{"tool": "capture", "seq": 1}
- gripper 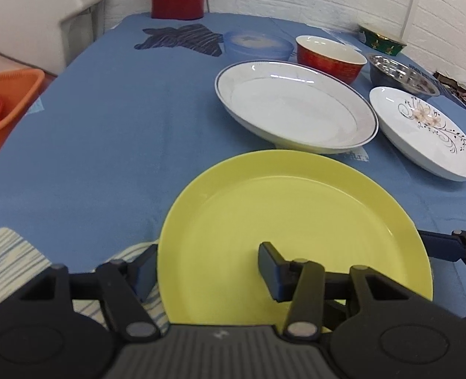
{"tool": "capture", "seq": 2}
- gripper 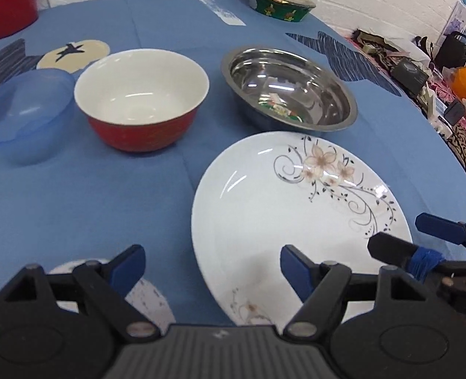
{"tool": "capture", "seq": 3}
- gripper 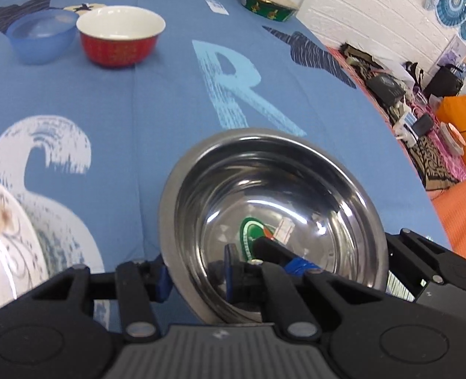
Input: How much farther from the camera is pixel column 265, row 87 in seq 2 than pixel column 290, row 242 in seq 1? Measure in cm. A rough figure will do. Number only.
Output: 12
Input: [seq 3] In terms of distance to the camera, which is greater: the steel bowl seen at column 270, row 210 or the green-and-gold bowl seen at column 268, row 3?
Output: green-and-gold bowl
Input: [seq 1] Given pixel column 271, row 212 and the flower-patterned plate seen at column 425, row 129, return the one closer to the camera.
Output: pixel column 271, row 212
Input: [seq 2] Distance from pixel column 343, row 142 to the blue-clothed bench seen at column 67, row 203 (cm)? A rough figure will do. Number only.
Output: 28
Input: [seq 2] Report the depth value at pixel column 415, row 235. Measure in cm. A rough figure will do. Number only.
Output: 24
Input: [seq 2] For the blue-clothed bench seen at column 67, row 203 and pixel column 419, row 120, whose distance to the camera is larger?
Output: pixel column 419, row 120
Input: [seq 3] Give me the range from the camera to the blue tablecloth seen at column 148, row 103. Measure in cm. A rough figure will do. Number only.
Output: 27
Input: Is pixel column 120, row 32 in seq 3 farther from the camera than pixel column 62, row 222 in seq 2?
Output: yes
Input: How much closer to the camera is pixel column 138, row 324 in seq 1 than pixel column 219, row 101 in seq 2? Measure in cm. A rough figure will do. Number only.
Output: 22
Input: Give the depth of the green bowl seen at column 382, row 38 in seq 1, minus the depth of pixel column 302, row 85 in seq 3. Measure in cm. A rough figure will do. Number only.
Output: 18
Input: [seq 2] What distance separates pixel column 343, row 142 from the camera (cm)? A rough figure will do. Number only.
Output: 29
